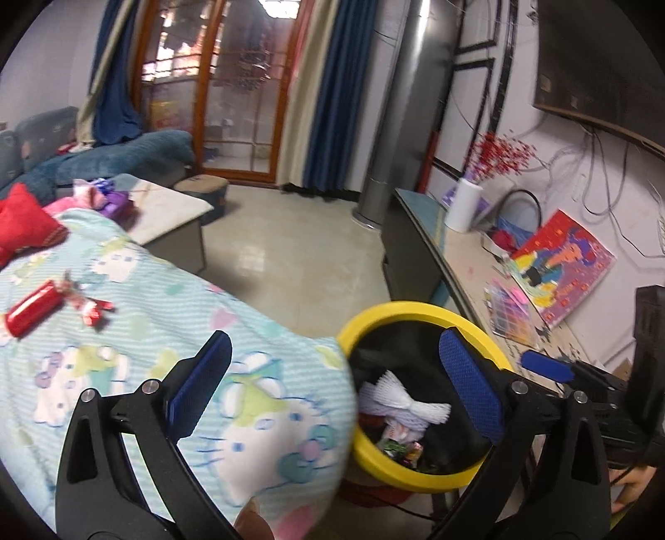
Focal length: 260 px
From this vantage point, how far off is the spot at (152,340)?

I'd estimate 17.8 cm.

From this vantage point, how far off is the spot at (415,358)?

I'd estimate 39.3 cm.

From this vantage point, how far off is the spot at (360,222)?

I'd estimate 180.1 cm.

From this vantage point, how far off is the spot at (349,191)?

I'd estimate 207.5 cm.

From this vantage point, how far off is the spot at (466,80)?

I'd estimate 114.3 cm.

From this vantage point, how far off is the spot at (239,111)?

I'd estimate 185.2 cm.

